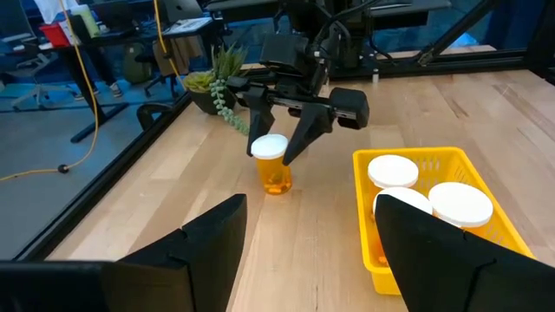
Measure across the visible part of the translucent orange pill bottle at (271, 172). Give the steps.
True size ≈ 7.9 cm
Opposite edges: (268, 134), (274, 194)
Size in pixels = √((274 - 268)² + (194 - 134)²) = 60 px
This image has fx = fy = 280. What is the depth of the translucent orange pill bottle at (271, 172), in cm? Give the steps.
Distance = focal length × true size / size in pixels = 280 × 7.9 / 60 = 36.9 cm
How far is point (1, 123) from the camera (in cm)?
317.5
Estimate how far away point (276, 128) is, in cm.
50.7
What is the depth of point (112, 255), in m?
0.318
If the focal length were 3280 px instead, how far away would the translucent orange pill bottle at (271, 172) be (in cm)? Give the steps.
Distance = focal length × true size / size in pixels = 3280 × 7.9 / 60 = 431.9 cm
